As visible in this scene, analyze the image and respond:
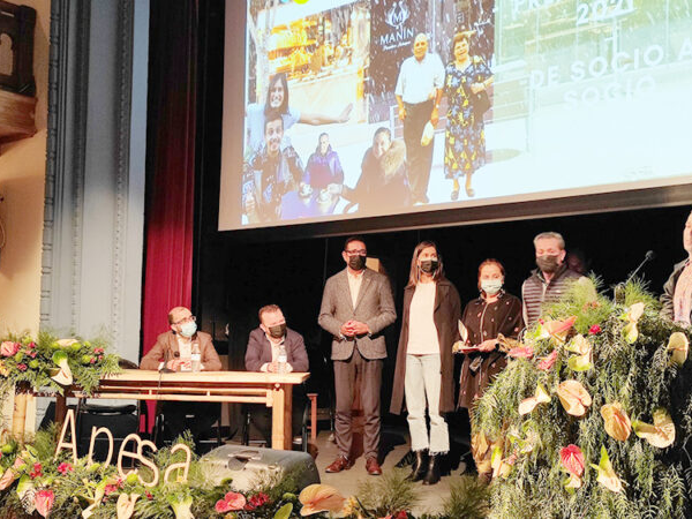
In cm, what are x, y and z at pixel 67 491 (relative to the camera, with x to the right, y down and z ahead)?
(-105, 87, 358)

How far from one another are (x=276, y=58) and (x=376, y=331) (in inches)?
89.9

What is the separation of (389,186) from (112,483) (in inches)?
119

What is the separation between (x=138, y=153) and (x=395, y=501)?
4.54 metres

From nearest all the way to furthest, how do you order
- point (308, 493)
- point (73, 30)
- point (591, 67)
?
point (308, 493), point (591, 67), point (73, 30)

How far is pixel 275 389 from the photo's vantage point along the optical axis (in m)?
4.59

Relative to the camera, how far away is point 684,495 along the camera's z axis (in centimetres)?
278

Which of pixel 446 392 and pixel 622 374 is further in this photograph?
pixel 446 392

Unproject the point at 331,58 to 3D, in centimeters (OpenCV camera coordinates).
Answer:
(-10, -135, 640)

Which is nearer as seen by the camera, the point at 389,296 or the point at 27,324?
the point at 389,296

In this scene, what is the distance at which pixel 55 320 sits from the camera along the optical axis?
21.3 ft

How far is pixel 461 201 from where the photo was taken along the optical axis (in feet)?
18.5

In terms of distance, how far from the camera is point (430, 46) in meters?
5.84

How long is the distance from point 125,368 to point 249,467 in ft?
7.84

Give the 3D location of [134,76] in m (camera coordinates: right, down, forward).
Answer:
(-1.49, -1.29, 6.73)

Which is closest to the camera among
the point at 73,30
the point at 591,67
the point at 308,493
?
the point at 308,493

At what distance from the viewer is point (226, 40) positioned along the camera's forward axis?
7.16 meters

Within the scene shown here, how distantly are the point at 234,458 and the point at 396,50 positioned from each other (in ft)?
11.1

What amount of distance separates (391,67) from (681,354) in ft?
11.8

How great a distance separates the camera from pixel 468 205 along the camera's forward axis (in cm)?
561

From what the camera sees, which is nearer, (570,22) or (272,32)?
(570,22)

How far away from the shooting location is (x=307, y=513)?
2.74 meters

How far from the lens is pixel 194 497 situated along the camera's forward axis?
10.2 feet
